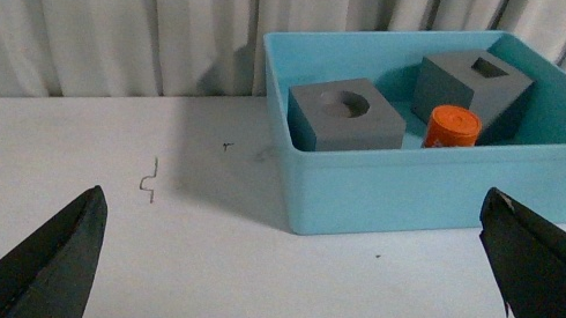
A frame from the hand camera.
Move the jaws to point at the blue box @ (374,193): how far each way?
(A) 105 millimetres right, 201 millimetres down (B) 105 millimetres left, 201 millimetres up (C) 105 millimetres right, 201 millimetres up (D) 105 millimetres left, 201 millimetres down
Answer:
(A) 105 millimetres right, 201 millimetres down
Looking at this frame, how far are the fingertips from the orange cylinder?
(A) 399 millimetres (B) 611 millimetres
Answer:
(A) 399 millimetres
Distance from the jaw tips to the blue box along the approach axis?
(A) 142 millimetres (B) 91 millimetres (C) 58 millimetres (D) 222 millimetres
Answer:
(D) 222 millimetres
